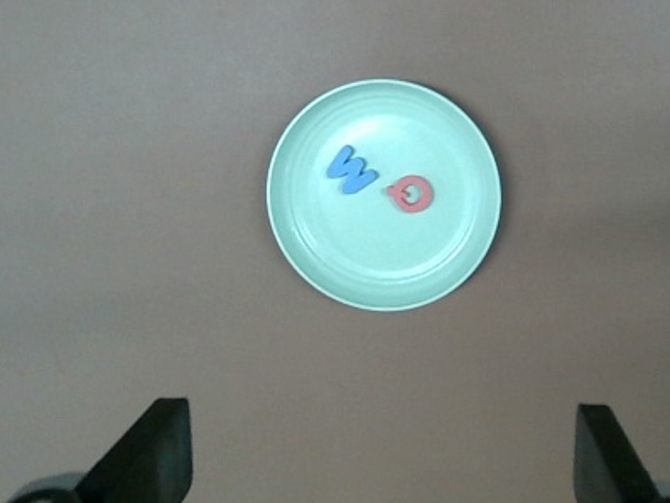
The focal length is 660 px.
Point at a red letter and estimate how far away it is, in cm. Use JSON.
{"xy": [410, 196], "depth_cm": 57.4}
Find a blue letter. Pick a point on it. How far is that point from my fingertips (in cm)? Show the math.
Where the fingertips would meet: at (384, 436), depth ≈ 16.4 cm
Blue letter: at (353, 171), depth ≈ 57.2 cm
Forward = object depth - fingertip depth = 57.2 - 16.4 = 40.8 cm
Right of the fingertips ≈ -5.2 cm
Down from the fingertips ≈ -7.8 cm
Straight-line distance = √(forward² + right² + down²) = √(40.8² + (-5.2)² + (-7.8)²) = 41.9 cm
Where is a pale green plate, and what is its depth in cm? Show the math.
Position in the image: (385, 257)
Edges: (267, 195), (502, 195)
Size in the image = 502 - 267 = 235 px
True size ≈ 20.2 cm
Depth = focal length · true size / size in the image = 660 · 20.2 / 235 = 56.7 cm
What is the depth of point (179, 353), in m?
0.621
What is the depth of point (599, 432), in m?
0.134
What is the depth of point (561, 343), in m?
0.599
